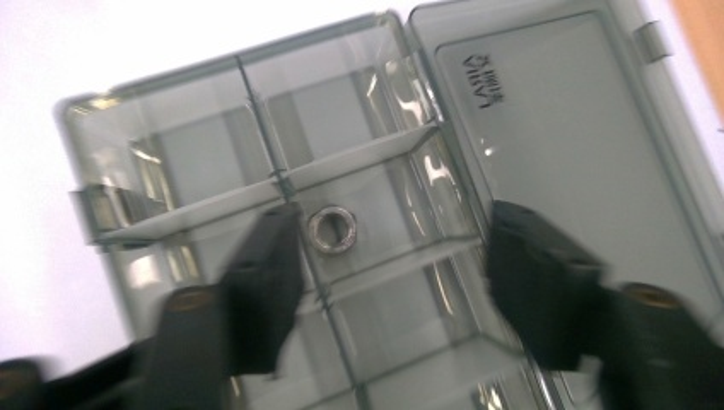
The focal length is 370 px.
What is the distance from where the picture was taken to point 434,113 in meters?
0.151

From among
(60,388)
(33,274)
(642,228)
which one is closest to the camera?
(60,388)

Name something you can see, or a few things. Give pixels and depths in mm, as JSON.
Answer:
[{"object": "small metal nut", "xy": [332, 231], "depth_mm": 171}, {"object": "box", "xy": [282, 154], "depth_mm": 174}]

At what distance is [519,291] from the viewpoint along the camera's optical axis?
0.272 ft

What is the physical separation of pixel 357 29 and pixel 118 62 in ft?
0.375

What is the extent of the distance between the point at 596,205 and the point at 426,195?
0.088 meters

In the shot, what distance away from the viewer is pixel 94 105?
0.130m

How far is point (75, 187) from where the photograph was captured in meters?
0.164

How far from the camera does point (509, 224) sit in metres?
0.087

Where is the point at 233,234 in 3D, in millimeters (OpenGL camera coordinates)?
(-58, -13, -169)

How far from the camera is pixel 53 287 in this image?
15.9 centimetres

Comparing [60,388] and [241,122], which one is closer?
[60,388]

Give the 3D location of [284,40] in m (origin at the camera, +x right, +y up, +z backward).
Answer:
(-0.029, 0.063, -0.140)

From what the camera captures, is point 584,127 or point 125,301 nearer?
point 125,301

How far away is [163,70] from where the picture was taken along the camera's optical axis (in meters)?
0.173

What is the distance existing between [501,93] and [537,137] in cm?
2.9

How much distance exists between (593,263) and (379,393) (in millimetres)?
118

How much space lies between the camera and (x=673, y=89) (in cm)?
19.3
